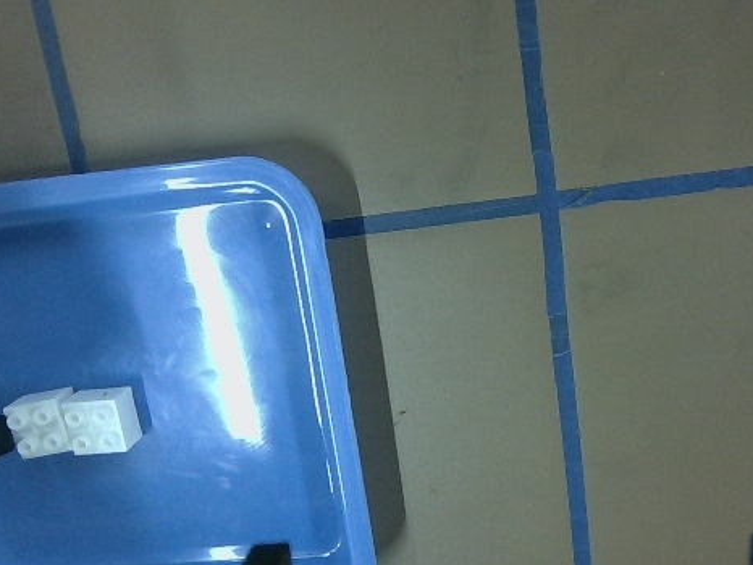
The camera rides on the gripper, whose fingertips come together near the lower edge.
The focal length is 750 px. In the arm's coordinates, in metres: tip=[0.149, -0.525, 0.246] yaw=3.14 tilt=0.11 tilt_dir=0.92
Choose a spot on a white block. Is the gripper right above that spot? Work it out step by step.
White block: pixel (99, 417)
Spot straight below the gripper: (513, 299)
Offset right in the picture ≈ -0.229 m
Offset up in the picture ≈ -0.060 m
Picture right, in the arm's axes = (cos(yaw), sin(yaw)) = (cos(3.14), sin(3.14)) = (-1.000, 0.002)
Picture up, in the arm's axes = (-sin(yaw), cos(yaw)) = (-0.002, -1.000)
Move = offset right * picture right + offset up * picture up = -0.229 * (-1.000, 0.002) + (-0.060) * (-0.002, -1.000) = (0.229, 0.060) m
Goal = tip + move = (0.149, -0.525) + (0.229, 0.060) = (0.378, -0.465) m
Length of the move = sqrt(0.229^2 + 0.060^2) = 0.237 m
Lined up (within 0.02 m)? 0.237 >= 0.02, so no
